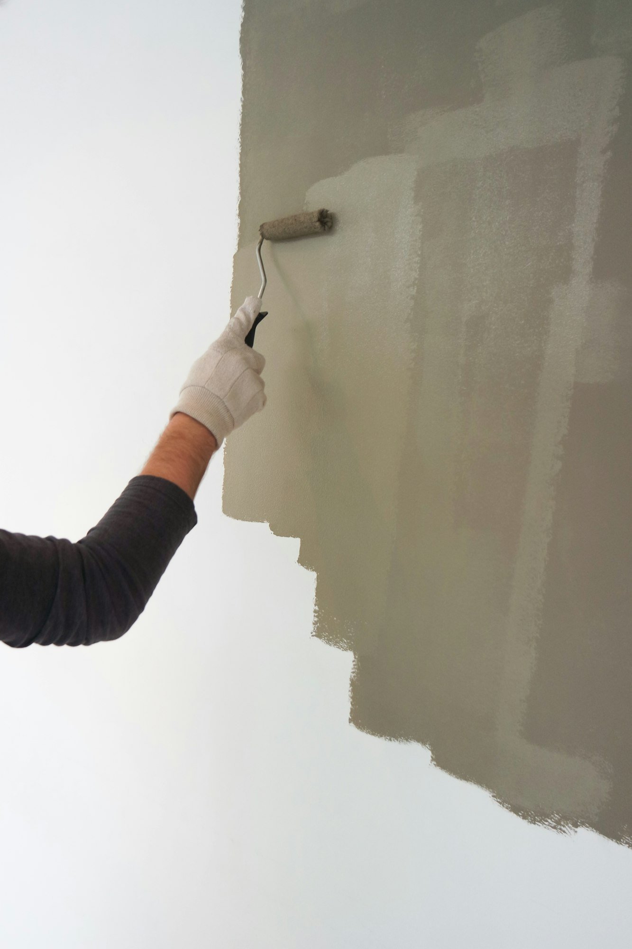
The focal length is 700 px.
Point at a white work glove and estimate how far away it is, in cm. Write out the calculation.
Pixel: (226, 378)
Edges: (209, 430), (256, 297)
Apparent size = sqrt((256 - 209)**2 + (430 - 297)**2) = 141 px
True size ~ 18.5 cm
Distance from the camera = focal length * true size / apparent size = 700 * 18.5 / 141 = 91.8 cm
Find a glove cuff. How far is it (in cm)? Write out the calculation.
Pixel: (205, 411)
Edges: (180, 392), (232, 430)
Apparent size = sqrt((232 - 180)**2 + (430 - 392)**2) = 64 px
True size ~ 8.3 cm
Distance from the camera = focal length * true size / apparent size = 700 * 8.3 / 64 = 90.8 cm
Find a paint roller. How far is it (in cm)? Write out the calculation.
Pixel: (288, 233)
Edges: (245, 341), (306, 210)
Apparent size = sqrt((306 - 245)**2 + (341 - 210)**2) = 145 px
True size ~ 19.4 cm
Distance from the camera = focal length * true size / apparent size = 700 * 19.4 / 145 = 93.7 cm
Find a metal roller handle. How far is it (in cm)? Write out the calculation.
Pixel: (261, 268)
Edges: (260, 237), (260, 298)
Apparent size = 298 - 237 = 61 px
True size ~ 8.6 cm
Distance from the camera = focal length * true size / apparent size = 700 * 8.6 / 61 = 98.7 cm
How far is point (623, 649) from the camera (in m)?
0.748
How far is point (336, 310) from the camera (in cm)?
93.7
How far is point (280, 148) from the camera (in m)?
0.978
